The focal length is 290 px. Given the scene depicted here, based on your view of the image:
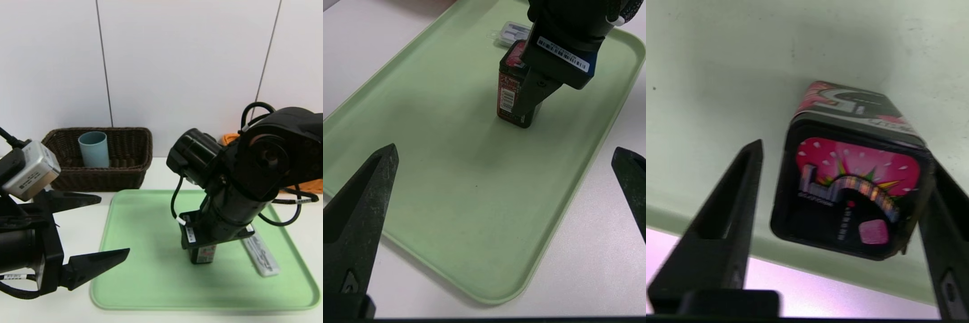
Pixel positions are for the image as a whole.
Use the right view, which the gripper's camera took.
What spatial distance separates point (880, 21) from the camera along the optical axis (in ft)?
0.450

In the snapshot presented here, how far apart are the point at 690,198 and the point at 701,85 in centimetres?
7.4

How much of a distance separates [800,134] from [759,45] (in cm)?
8.7

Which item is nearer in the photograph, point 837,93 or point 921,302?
point 837,93

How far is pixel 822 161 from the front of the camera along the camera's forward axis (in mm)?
81

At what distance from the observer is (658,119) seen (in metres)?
0.167

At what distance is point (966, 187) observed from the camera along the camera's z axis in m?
0.167

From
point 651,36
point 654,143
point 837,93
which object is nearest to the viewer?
point 837,93

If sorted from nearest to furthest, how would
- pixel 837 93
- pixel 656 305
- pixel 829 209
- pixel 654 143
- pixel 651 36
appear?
1. pixel 656 305
2. pixel 829 209
3. pixel 837 93
4. pixel 651 36
5. pixel 654 143

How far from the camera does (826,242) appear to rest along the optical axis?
0.092 m

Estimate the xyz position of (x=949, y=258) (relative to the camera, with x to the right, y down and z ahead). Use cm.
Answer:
(4.1, 2.8, 8.4)

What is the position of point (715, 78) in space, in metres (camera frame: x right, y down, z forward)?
(-0.049, -0.044, 0.154)

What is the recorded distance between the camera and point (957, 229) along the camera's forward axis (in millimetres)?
85

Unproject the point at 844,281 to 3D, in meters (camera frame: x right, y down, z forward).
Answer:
(0.024, 0.077, 0.188)

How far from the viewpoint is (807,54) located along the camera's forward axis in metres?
0.146

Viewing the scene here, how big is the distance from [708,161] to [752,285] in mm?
102

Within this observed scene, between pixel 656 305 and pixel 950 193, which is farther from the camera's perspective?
pixel 950 193

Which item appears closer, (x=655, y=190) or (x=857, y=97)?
(x=857, y=97)

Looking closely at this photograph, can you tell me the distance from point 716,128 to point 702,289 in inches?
4.50

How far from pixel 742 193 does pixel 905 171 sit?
0.051 metres

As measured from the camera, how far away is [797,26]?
14.1cm

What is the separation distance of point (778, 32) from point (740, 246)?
10.5 centimetres

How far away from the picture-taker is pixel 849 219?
8.8 centimetres
